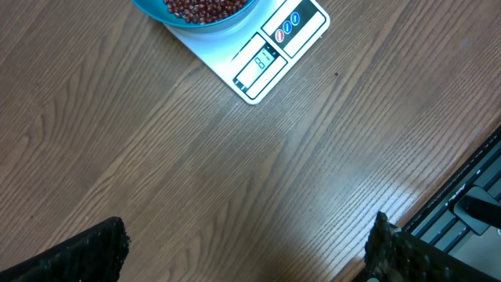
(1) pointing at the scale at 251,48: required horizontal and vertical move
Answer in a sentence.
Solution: To point right at the scale at 251,48, I need to shift 0 mm to the right and 36 mm up.
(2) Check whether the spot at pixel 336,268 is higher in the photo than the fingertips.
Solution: No.
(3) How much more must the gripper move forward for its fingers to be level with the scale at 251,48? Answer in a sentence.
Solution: Along the tool axis, the scale at 251,48 sits beyond the tool tip by 275 mm.
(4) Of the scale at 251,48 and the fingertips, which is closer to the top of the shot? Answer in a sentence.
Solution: The scale at 251,48 is nearer the top of the shot than the fingertips.
